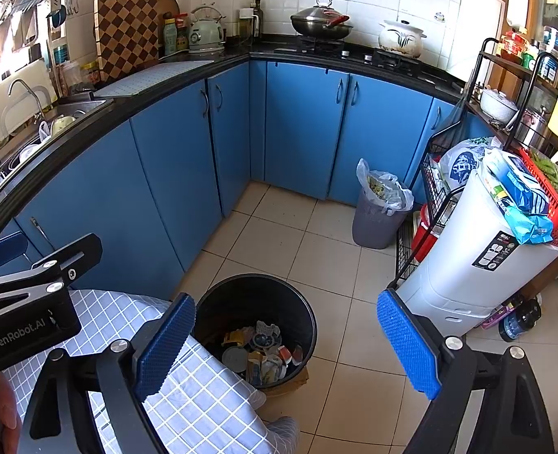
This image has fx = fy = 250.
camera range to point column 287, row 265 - 1.142 meters
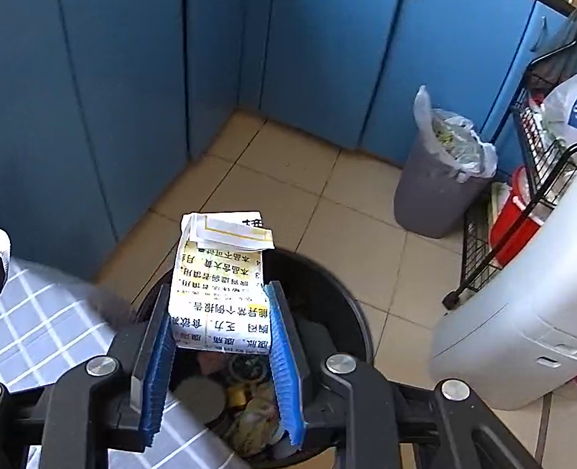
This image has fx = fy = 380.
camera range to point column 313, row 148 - 1.332 meters
